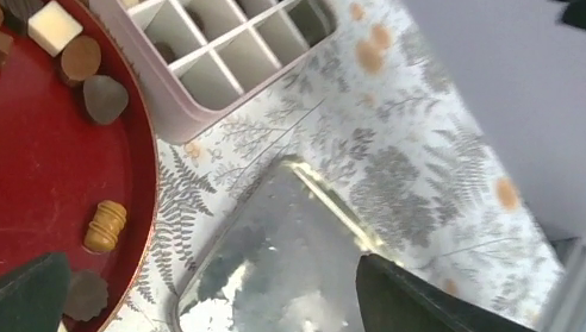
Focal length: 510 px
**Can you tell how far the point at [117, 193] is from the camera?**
13.0 inches.

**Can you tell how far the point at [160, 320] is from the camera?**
12.9 inches.

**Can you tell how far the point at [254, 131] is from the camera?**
17.0 inches.

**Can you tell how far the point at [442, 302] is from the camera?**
4.2 inches.

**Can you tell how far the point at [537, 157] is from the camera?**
27.6 inches.

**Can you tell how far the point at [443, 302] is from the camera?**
4.2 inches.

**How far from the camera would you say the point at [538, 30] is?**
25.0 inches.

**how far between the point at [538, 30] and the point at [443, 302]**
24.0 inches.

